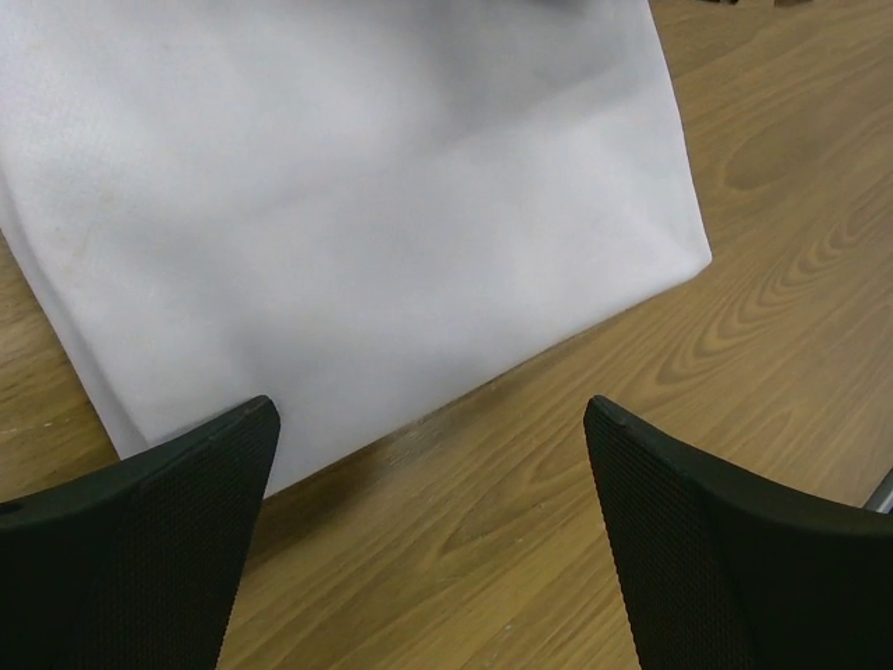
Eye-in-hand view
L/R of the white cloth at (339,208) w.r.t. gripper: left
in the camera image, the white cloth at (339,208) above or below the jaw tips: above
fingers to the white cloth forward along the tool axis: 0.046 metres
